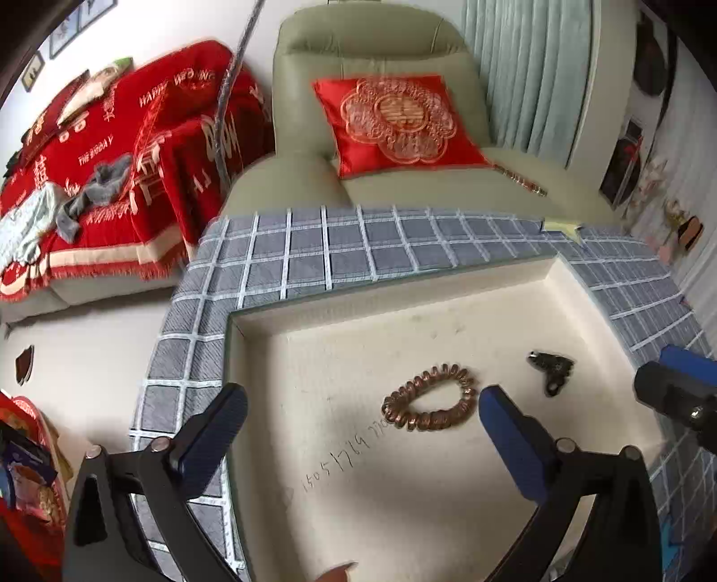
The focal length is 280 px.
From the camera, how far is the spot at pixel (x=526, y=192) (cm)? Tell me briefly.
From the viewpoint of this photo, the spot at pixel (x=526, y=192) is 53.3 centimetres away.
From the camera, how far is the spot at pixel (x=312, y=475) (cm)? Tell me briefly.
From the viewpoint of this photo, the spot at pixel (x=312, y=475) is 13.6 centimetres away.
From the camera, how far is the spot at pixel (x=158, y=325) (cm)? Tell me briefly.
From the viewpoint of this photo, the spot at pixel (x=158, y=325) is 85.0 centimetres away.
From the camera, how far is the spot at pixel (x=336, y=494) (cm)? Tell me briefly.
From the viewpoint of this photo, the spot at pixel (x=336, y=494) is 12.8 centimetres away.
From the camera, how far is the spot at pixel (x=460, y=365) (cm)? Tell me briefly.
From the viewpoint of this photo, the spot at pixel (x=460, y=365) is 18.0 centimetres away.
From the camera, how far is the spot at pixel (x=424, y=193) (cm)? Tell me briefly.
From the viewpoint of this photo, the spot at pixel (x=424, y=193) is 53.3 centimetres away.
